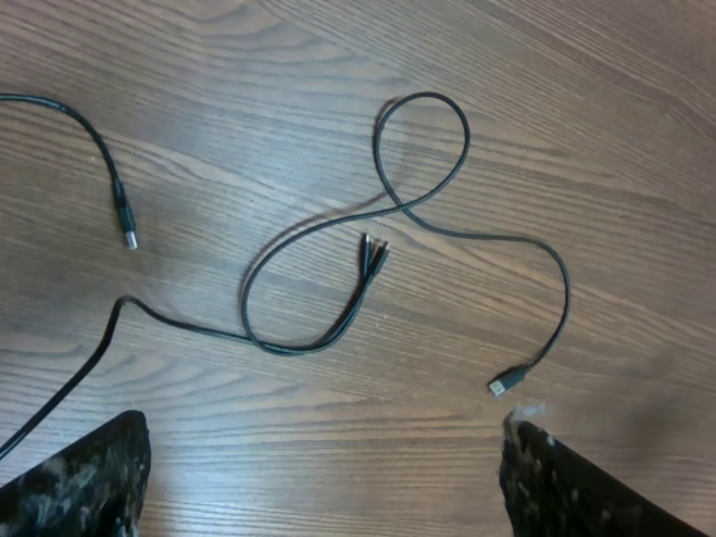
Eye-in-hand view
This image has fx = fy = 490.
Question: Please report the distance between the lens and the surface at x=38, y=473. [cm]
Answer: 6.5 centimeters.

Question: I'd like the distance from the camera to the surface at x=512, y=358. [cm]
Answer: 51.2 centimeters.

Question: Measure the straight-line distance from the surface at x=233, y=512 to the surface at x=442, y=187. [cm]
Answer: 34.9 centimeters.

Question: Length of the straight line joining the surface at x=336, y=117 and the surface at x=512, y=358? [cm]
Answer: 30.3 centimeters.

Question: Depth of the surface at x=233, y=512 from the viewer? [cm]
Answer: 42.8 centimeters.

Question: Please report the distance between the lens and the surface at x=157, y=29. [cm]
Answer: 34.3 centimeters.

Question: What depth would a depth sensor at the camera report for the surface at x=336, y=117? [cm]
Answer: 40.1 centimeters.

